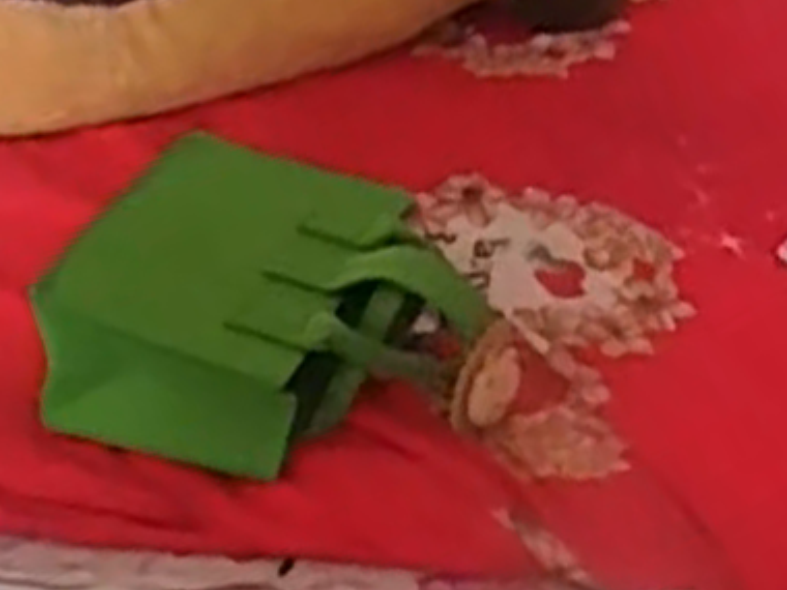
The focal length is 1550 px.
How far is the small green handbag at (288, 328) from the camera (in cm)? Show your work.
Edges: (31, 306), (489, 309)
Physical size ≈ 29.6 cm
Size in pixels = √((489 - 31)² + (309 - 306)²) = 458 px
Depth = focal length · physical size / size in pixels = 1550 · 29.6 / 458 = 100.2 cm
